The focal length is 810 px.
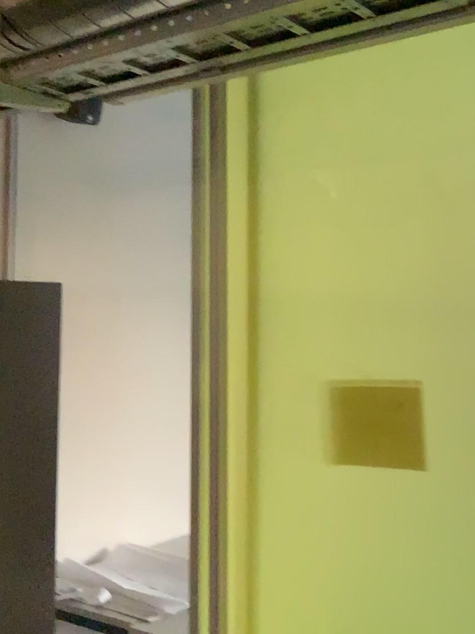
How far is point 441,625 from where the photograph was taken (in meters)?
2.05

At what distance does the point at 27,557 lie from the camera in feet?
8.56

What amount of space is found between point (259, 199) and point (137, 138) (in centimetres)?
147

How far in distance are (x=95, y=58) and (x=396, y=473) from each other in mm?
1276

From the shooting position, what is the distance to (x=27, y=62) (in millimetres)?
1957

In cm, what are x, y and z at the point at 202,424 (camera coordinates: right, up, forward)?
(-11, -32, 250)

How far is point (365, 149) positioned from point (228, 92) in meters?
0.51

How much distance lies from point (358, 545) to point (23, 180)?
78.9 inches

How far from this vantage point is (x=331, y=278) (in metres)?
2.24

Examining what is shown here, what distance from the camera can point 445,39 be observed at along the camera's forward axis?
202cm

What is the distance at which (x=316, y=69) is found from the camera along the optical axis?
226 cm

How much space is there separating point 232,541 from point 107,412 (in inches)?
54.8

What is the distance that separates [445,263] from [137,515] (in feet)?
7.24

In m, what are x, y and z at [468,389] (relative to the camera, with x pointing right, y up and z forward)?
(0.57, -0.18, 2.00)

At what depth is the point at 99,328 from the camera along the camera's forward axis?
3.68 m

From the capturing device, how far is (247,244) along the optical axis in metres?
2.42

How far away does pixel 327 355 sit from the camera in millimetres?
2252

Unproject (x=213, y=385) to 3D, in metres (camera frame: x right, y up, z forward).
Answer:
(-0.07, -0.21, 2.48)
